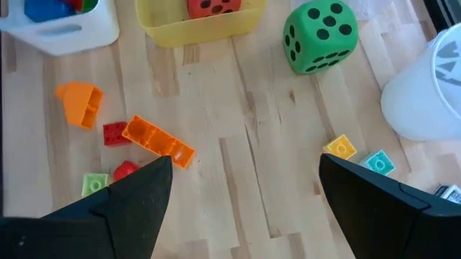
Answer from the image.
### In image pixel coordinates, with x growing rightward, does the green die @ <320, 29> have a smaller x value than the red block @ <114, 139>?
No

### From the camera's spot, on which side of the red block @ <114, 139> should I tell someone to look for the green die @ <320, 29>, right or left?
Right

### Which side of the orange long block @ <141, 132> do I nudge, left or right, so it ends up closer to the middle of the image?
Left

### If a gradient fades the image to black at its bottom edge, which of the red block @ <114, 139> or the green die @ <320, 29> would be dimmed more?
The red block

